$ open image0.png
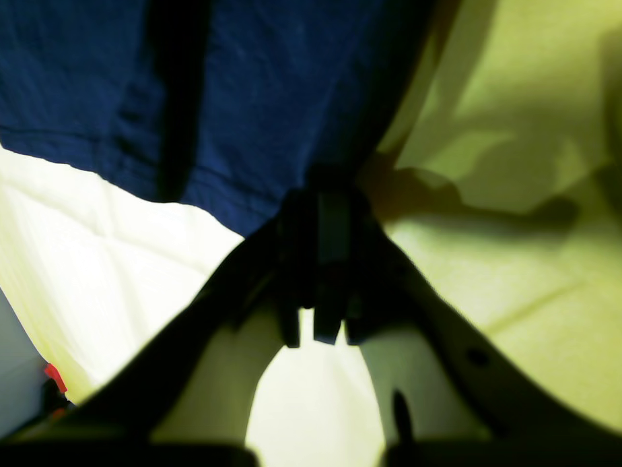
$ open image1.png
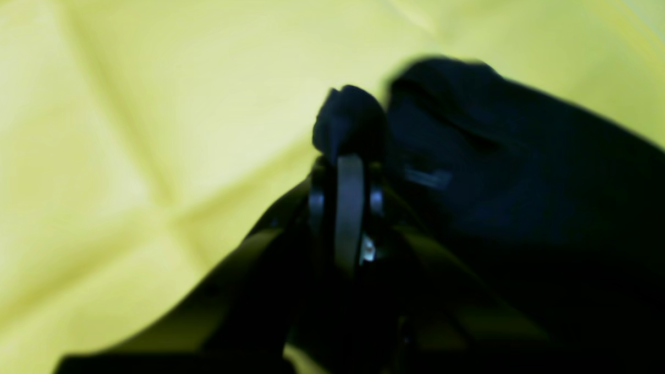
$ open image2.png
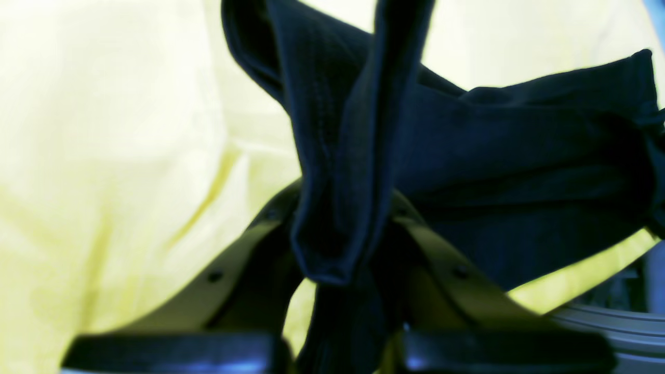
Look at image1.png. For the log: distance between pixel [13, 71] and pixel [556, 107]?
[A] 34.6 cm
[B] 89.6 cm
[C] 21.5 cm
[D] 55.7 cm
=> A
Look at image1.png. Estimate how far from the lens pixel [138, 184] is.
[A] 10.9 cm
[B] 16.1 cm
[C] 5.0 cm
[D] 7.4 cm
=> B
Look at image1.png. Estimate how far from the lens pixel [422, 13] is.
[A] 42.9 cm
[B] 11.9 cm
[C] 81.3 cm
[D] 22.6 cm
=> D
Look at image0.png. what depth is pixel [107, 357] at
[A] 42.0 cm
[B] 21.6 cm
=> A
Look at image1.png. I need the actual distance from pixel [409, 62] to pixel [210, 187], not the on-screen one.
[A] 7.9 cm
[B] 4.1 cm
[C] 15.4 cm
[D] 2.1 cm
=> C
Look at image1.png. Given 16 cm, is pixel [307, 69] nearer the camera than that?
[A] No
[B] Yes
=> A
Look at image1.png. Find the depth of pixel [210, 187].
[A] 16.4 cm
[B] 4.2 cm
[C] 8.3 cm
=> A
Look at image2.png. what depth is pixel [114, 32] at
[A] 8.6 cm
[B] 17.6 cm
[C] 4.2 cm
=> B
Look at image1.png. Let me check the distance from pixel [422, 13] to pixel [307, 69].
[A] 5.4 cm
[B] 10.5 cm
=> B
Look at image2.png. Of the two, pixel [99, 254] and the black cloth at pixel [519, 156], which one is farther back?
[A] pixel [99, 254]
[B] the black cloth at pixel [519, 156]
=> B
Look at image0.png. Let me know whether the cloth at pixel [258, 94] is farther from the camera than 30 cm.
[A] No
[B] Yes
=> A
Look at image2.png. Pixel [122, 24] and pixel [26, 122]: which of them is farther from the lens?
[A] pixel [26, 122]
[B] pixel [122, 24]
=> B
